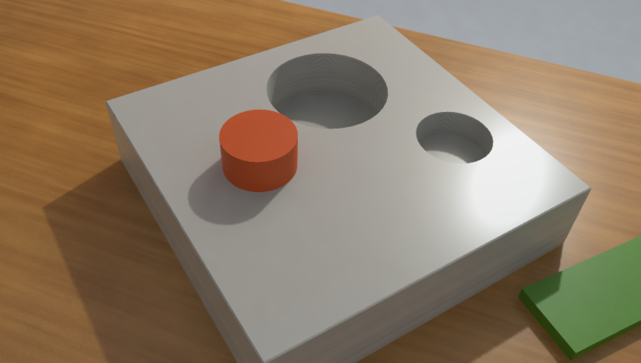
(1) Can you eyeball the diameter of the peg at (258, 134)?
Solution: ~2.9cm
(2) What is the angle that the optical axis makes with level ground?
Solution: ~46 degrees
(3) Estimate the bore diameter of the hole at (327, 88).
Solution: ~5.5cm
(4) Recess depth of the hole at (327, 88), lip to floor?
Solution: ~2.5cm
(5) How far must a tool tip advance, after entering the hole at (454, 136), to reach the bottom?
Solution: ~1.3cm
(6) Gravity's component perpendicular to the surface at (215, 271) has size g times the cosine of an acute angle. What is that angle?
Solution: ~0 degrees
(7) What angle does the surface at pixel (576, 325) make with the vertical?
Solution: ~90 degrees
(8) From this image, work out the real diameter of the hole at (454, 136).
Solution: ~3.2cm
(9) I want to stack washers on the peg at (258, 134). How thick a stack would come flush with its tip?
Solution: ~1.6cm
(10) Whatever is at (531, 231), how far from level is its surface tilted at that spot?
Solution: ~90 degrees
